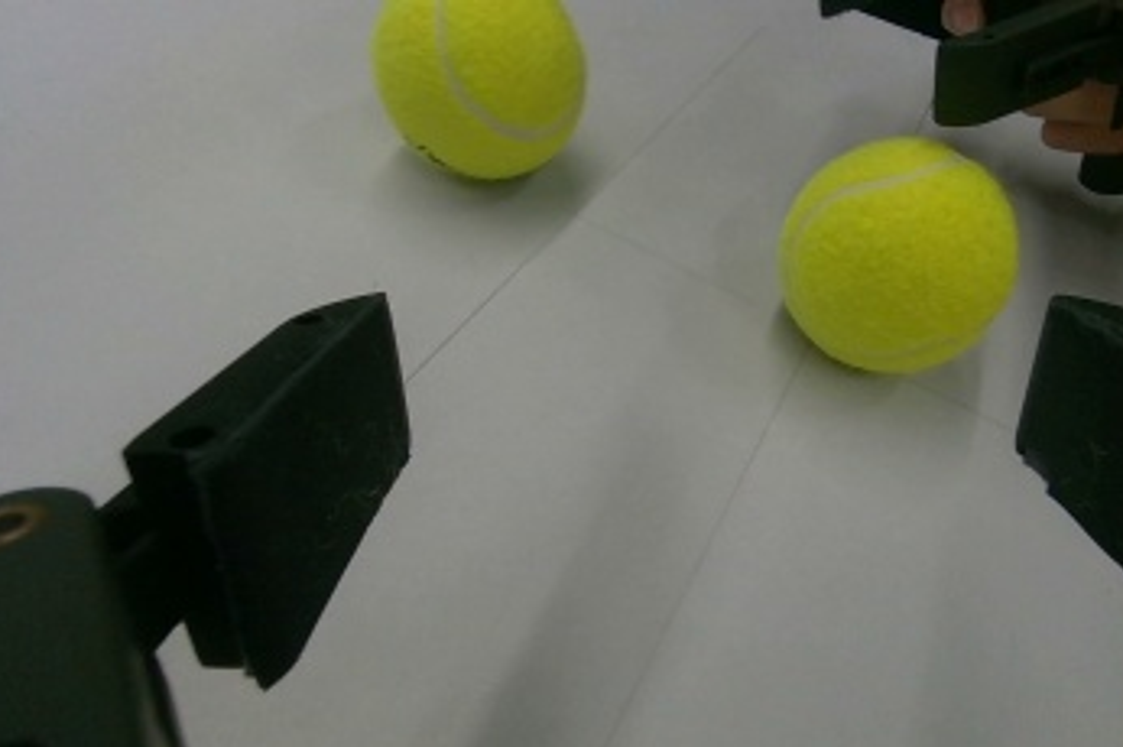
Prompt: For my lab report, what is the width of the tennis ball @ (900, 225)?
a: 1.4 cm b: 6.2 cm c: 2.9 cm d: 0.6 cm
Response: b

